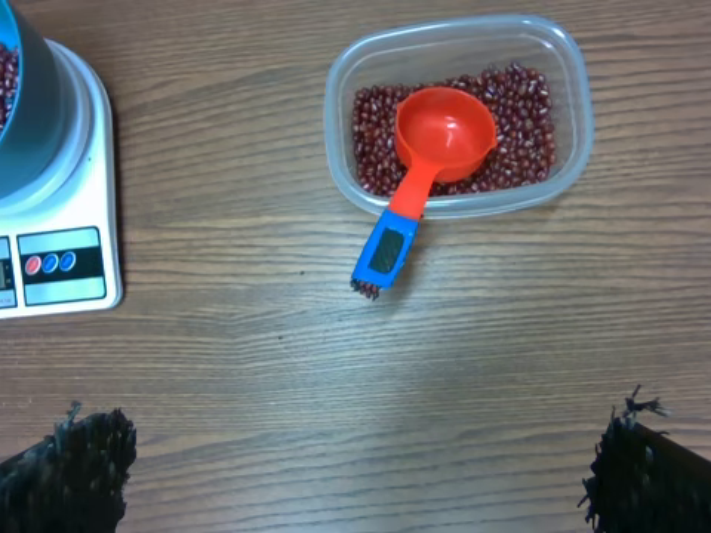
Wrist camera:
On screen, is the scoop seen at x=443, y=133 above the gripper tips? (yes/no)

Yes.

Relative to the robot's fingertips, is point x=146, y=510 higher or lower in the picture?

Lower.

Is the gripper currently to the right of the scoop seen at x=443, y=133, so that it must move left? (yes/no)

No.

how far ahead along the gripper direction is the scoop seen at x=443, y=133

269 mm.

